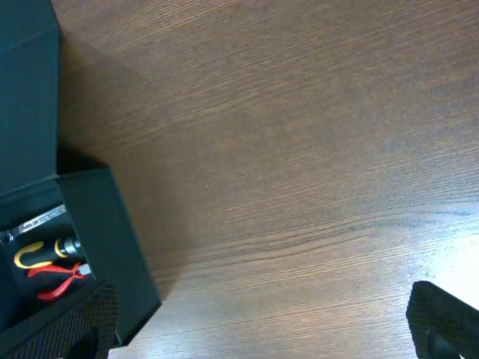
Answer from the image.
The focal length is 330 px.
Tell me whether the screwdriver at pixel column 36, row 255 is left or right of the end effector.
left

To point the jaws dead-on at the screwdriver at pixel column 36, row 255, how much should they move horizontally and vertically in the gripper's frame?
left 27.3 centimetres, down 17.3 centimetres

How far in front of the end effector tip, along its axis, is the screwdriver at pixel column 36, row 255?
about 23.7 centimetres

